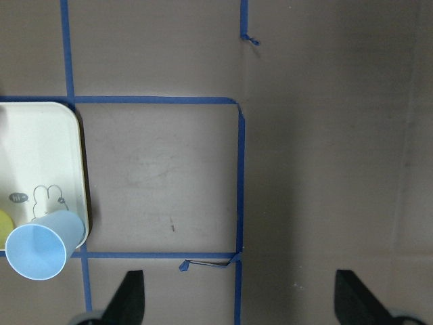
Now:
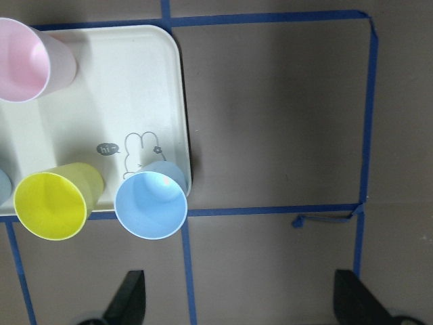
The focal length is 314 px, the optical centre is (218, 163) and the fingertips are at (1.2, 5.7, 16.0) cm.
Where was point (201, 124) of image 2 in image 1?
[100, 181]
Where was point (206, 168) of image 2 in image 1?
[104, 217]
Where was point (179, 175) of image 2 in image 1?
[75, 223]
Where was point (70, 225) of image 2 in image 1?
out of view
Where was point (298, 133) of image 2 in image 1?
[183, 191]
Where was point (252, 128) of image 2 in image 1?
[144, 186]
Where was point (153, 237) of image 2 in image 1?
[38, 280]
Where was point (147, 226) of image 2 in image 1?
[36, 268]
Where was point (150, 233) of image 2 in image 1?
[37, 275]
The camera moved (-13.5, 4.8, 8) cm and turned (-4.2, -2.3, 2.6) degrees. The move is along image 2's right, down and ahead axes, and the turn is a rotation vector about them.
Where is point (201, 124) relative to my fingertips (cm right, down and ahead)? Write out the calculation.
In image 1: (100, 181)
Lens distortion: small
With the camera's turn undone = (100, 181) rotated by (4.2, 2.3, -2.6) degrees = (115, 163)
Shift in x = 115 - 201 = -86 px
Pixels from centre = 115 - 218 = -103 px
Depth = (focal length × move right - pixels from centre × move ahead) / shift = (314 × (-13.5) - (-103) × 8) / (-86) = (-4239 - (-824)) / (-86) = -3415 / (-86) = 39.7 cm
Right of the camera = (x - centre x) × depth / focal length = (201 - 218) × 39.7 / 314 = -2.1 cm
Down from the camera = (y - centre y) × depth / focal length = (124 - 163) × 39.7 / 314 = -4.9 cm
Offset = (right, down, depth) - fingertips = (-2.1, -4.9, 39.7) - (1.2, 5.7, 16.0) = (-3.3, -10.6, 23.7) cm
Would the fingertips close on that exact spot? no
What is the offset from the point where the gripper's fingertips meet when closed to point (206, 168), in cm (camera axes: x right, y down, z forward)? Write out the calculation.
In image 1: (104, 217)
Lens distortion: small
With the camera's turn undone = (104, 217) rotated by (4.2, 2.3, -2.6) degrees = (121, 198)
Shift in x = 121 - 206 = -85 px
Pixels from centre = 121 - 218 = -97 px
Depth = (focal length × move right - pixels from centre × move ahead) / shift = (314 × (-13.5) - (-97) × 8) / (-85) = (-4239 - (-776)) / (-85) = -3463 / (-85) = 40.7 cm
Right of the camera = (x - centre x) × depth / focal length = (206 - 218) × 40.7 / 314 = -1.6 cm
Down from the camera = (y - centre y) × depth / focal length = (168 - 163) × 40.7 / 314 = 0.6 cm
Offset = (right, down, depth) - fingertips = (-1.6, 0.6, 40.7) - (1.2, 5.7, 16.0) = (-2.8, -5.1, 24.7) cm
Would the fingertips close on that exact spot? no
